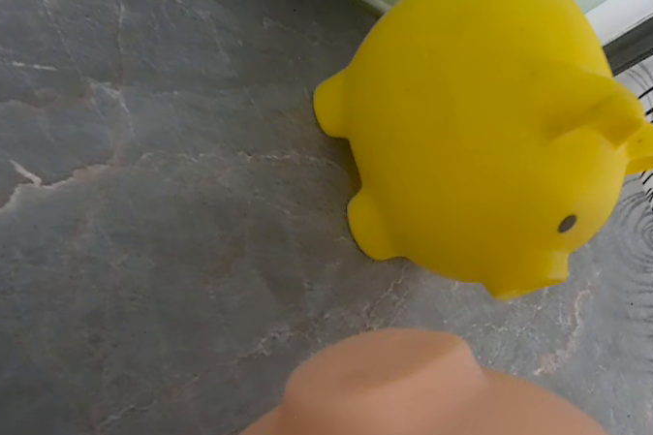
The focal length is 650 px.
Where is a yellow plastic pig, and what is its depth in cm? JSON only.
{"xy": [472, 129], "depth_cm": 21.8}
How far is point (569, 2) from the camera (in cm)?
23.6
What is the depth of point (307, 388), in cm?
11.1
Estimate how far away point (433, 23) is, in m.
0.226
